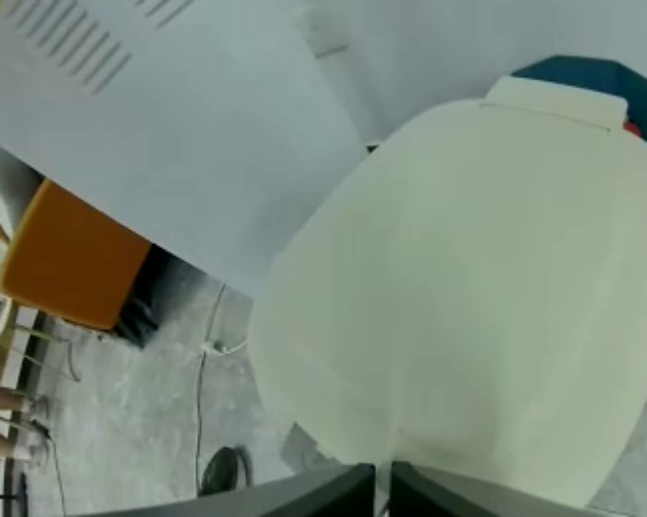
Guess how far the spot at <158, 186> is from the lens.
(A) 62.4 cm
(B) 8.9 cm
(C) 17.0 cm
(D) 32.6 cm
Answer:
(D) 32.6 cm
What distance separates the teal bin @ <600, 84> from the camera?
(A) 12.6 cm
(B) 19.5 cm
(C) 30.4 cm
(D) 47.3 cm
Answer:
(C) 30.4 cm
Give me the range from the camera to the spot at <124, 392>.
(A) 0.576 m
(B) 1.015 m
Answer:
(B) 1.015 m
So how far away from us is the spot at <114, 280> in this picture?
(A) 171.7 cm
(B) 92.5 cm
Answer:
(B) 92.5 cm
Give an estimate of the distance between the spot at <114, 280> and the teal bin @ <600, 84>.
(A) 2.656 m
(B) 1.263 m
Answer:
(B) 1.263 m
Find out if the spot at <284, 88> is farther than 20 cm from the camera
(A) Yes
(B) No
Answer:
(A) Yes
